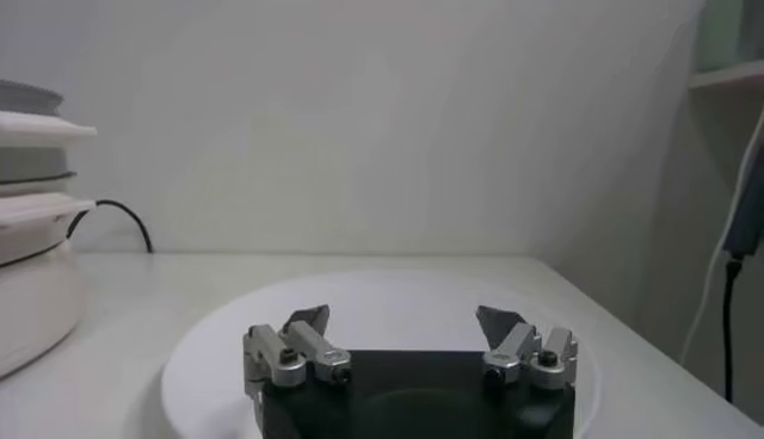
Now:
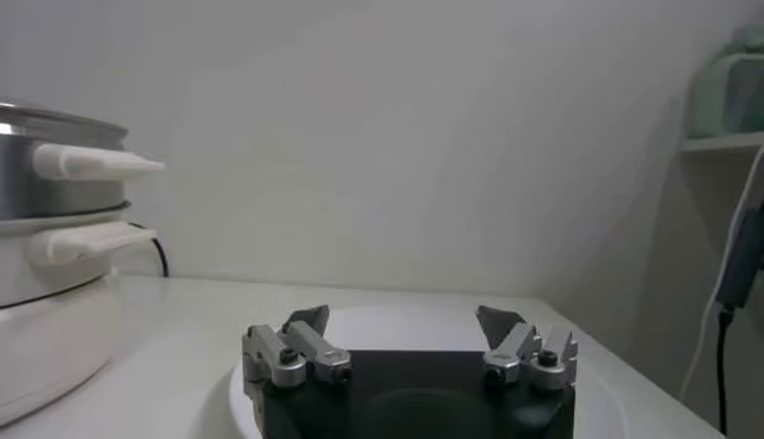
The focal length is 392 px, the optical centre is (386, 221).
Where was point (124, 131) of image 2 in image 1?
[52, 94]
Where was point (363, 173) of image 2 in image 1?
[341, 133]
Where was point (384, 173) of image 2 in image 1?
[364, 132]
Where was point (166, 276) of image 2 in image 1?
[148, 252]
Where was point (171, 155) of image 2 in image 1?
[141, 127]
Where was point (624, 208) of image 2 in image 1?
[626, 155]
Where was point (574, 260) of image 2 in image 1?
[572, 215]
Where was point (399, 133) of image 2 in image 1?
[376, 87]
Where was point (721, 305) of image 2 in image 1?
[729, 255]
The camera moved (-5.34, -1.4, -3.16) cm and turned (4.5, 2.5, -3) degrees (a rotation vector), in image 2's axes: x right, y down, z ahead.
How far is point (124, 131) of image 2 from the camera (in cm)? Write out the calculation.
In image 1: (52, 94)
Lens distortion: small
With the camera's turn undone = (52, 94) rotated by (-4.5, -2.5, 3) degrees = (37, 105)
Parallax in x = 37 - 124 = -87 px
Pixels from centre = 37 - 386 = -349 px
Depth = (focal length · move right - pixels from centre · move ahead) / parallax = (392 · (-5.34) - (-349) · (-3.16)) / (-87) = (-2093.28 - 1102.84) / (-87) = -3196.12 / (-87) = 36.7 cm
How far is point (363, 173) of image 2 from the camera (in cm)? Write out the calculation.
In image 1: (341, 133)
Lens distortion: small
With the camera's turn undone = (341, 133) rotated by (-4.5, -2.5, 3) degrees = (328, 162)
Parallax in x = 328 - 363 = -35 px
Pixels from centre = 328 - 386 = -58 px
Depth = (focal length · move right - pixels from centre · move ahead) / parallax = (392 · (-5.34) - (-58) · (-3.16)) / (-35) = (-2093.28 - 183.28) / (-35) = -2276.56 / (-35) = 65.0 cm
